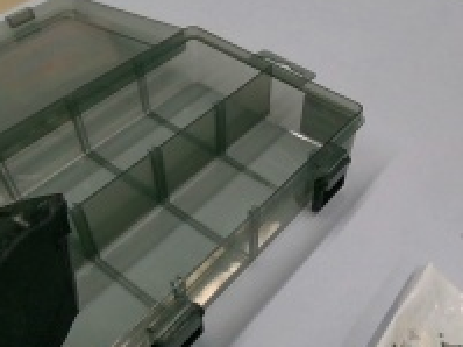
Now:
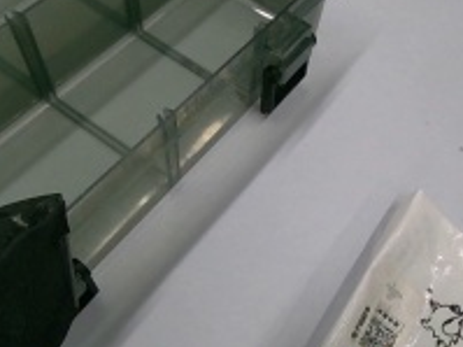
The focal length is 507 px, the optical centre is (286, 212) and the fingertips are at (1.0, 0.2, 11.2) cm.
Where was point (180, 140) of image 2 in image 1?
[259, 229]
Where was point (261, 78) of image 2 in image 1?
[313, 186]
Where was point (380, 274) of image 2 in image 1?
[402, 322]
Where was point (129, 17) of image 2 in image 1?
[217, 147]
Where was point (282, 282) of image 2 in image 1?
[332, 329]
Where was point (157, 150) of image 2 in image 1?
[246, 233]
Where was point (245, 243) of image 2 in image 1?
[304, 301]
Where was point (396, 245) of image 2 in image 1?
[414, 301]
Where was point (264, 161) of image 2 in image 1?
[315, 245]
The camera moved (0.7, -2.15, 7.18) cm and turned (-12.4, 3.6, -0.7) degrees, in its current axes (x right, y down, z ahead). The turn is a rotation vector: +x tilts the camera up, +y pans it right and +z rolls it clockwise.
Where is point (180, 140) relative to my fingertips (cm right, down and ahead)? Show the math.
Same point in image 1: (259, 229)
Lens distortion: small
Corrected for the turn = (259, 229) rotated by (12.4, -3.6, 0.7) degrees = (227, 117)
Parallax in x = 227 − 180 = 47 px
Pixels from centre = 227 − 286 = -59 px
Depth = (focal length × move right − pixels from centre × move ahead) ÷ parallax = (507 × 0.7 − (-59) × 7.18) ÷ 47 = (354.9 − (-423.62)) ÷ 47 = 778.52 ÷ 47 = 16.6 cm
Right of the camera = (x − centre x) × depth ÷ focal length = (180 − 286) × 16.6 ÷ 507 = -3.5 cm
Down from the camera = (y − centre y) × depth ÷ focal length = (140 − 212) × 16.6 ÷ 507 = -2.4 cm
From the fingertips = (right, down, depth) − fingertips = (-3.5, -2.4, 16.6) − (1.0, 0.2, 11.2) = (-4.5, -2.6, 5.4) cm
Would the fingertips close on that exact spot? no
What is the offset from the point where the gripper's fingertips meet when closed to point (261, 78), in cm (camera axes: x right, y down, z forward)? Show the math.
Same point in image 1: (313, 186)
Lens distortion: small
Corrected for the turn = (313, 186) rotated by (12.4, -3.6, 0.7) degrees = (282, 73)
Parallax in x = 282 − 261 = 21 px
Pixels from centre = 282 − 286 = -4 px
Depth = (focal length × move right − pixels from centre × move ahead) ÷ parallax = (507 × 0.7 − (-4) × 7.18) ÷ 21 = (354.9 − (-28.72)) ÷ 21 = 383.62 ÷ 21 = 18.3 cm
Right of the camera = (x − centre x) × depth ÷ focal length = (261 − 286) × 18.3 ÷ 507 = -0.9 cm
Down from the camera = (y − centre y) × depth ÷ focal length = (78 − 212) × 18.3 ÷ 507 = -4.8 cm
From the fingertips = (right, down, depth) − fingertips = (-0.9, -4.8, 18.3) − (1.0, 0.2, 11.2) = (-1.9, -5.0, 7.1) cm
Would the fingertips close on that exact spot? no
